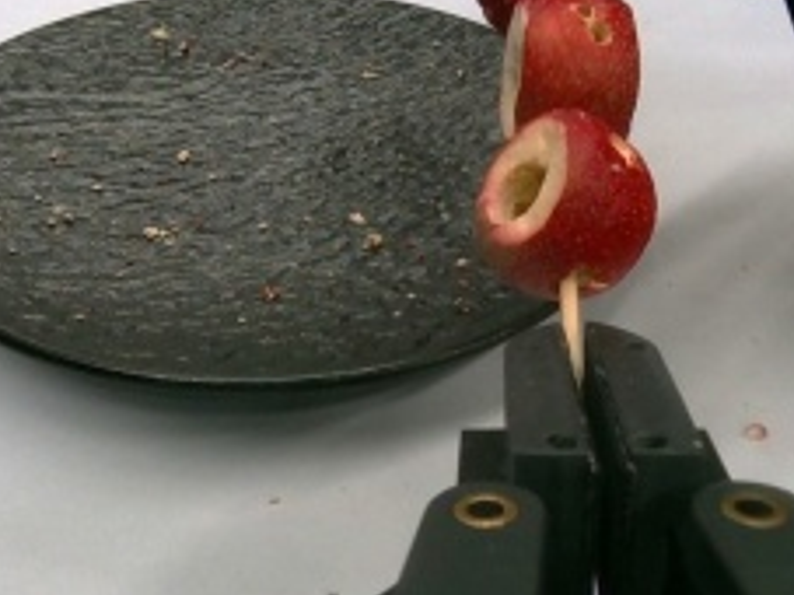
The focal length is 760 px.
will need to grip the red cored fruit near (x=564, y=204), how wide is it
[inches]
1.0 in or so.
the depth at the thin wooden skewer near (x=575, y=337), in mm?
106 mm.
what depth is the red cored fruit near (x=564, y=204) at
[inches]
That's 4.0 in.
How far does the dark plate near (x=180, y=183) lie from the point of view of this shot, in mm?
225 mm, roughly.
